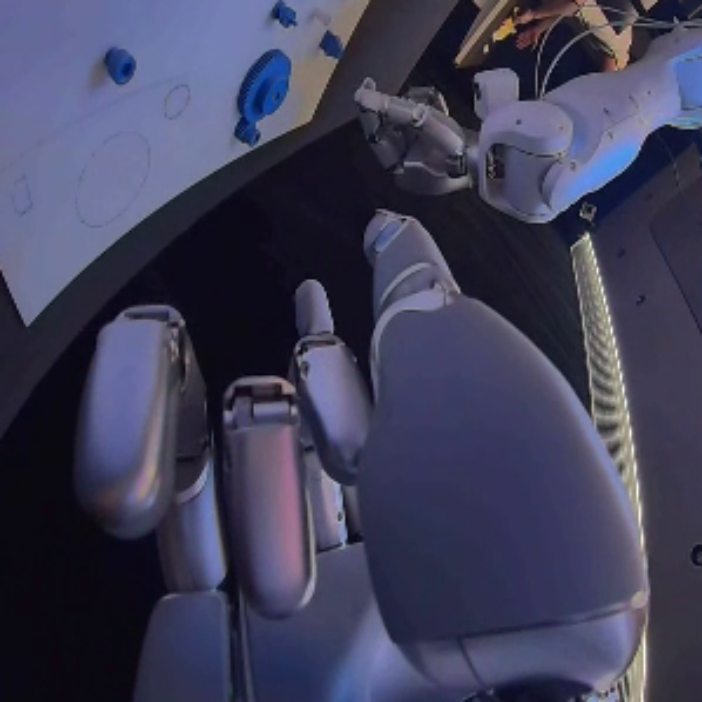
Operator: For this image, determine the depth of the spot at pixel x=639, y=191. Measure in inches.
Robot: 69.1 inches
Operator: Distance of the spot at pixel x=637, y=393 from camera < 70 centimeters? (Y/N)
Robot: N
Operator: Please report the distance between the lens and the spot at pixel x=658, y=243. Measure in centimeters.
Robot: 139.0 centimeters
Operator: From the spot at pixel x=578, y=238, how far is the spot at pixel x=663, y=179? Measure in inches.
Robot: 34.0 inches
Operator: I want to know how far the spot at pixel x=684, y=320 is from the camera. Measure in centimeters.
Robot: 103.5 centimeters
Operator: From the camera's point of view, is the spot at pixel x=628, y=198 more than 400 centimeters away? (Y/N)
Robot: N
